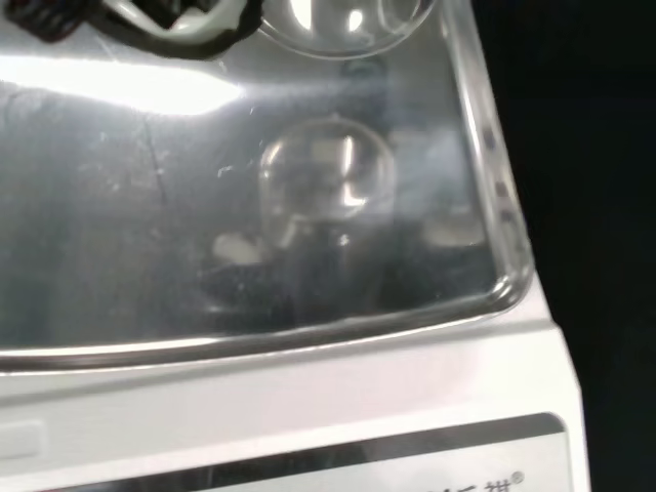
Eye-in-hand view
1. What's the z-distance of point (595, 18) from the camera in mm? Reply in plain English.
From the lens, point (595, 18) is about 288 mm away.
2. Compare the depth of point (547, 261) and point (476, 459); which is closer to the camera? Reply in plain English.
Comparing point (547, 261) with point (476, 459), the nearer to the camera is point (476, 459).
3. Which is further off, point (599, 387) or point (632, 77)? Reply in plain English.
Seen from the camera, of point (599, 387) and point (632, 77) the further one is point (632, 77).
